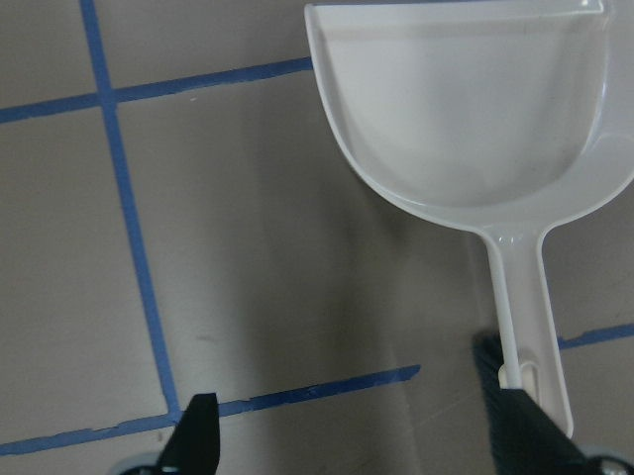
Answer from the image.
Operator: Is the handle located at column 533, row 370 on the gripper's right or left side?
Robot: From what I can see, right.
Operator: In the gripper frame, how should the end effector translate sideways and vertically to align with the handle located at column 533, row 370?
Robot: The gripper should go 4.4 inches right and 1.3 inches down.
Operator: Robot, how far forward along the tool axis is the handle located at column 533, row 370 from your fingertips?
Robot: 4.2 inches forward.
